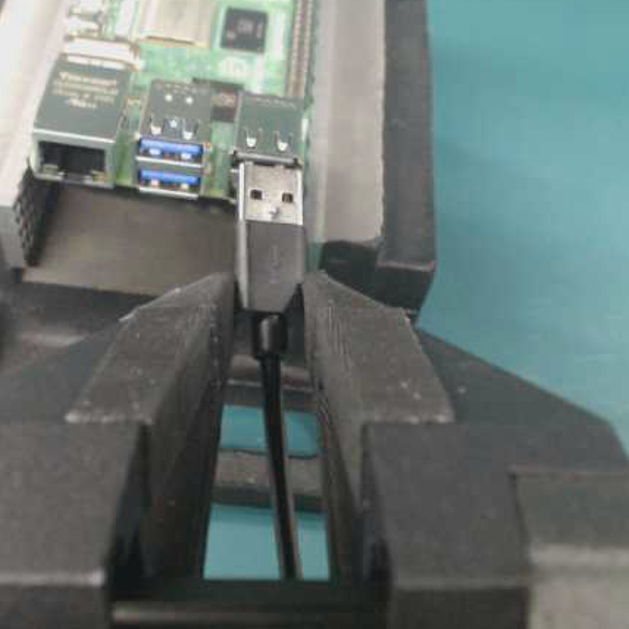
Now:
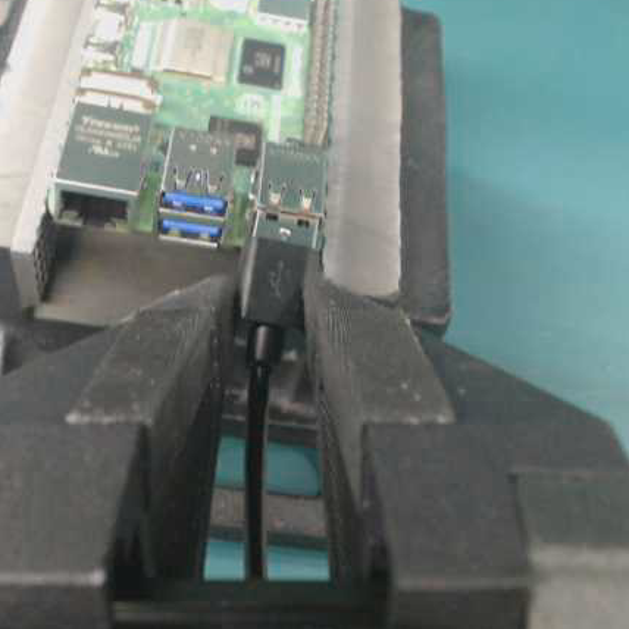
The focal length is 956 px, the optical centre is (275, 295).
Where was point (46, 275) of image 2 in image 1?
[31, 237]
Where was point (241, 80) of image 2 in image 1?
[224, 45]
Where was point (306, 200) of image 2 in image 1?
[282, 144]
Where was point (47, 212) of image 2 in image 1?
[29, 167]
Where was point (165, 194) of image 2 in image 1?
[141, 142]
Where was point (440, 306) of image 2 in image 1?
[425, 254]
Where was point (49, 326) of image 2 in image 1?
[37, 290]
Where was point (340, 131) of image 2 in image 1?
[322, 89]
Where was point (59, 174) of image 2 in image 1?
[36, 124]
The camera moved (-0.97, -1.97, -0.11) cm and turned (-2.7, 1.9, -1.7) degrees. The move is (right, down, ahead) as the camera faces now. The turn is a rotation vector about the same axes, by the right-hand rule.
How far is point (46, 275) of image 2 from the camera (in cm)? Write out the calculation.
Same point in image 1: (31, 237)
Lens distortion: small
Corrected for the turn = (31, 237) rotated by (2.7, -1.9, 1.7) degrees = (-2, 183)
Shift in y = 183 − 275 = -92 px
Pixels from centre = 183 − 295 = -112 px
Depth = (focal length × move down − pixels from centre × move ahead) ÷ shift = (956 × (-1.97) − (-112) × (-0.11)) ÷ (-92) = (-1883.32 − 12.32) ÷ (-92) = -1895.64 ÷ (-92) = 20.6 cm
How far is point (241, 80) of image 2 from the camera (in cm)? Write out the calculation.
Same point in image 1: (224, 45)
Lens distortion: small
Corrected for the turn = (224, 45) rotated by (2.7, -1.9, 1.7) degrees = (199, -6)
Shift in y = -6 − 80 = -86 px
Pixels from centre = -6 − 295 = -301 px
Depth = (focal length × move down − pixels from centre × move ahead) ÷ shift = (956 × (-1.97) − (-301) × (-0.11)) ÷ (-86) = (-1883.32 − 33.11) ÷ (-86) = -1916.43 ÷ (-86) = 22.3 cm
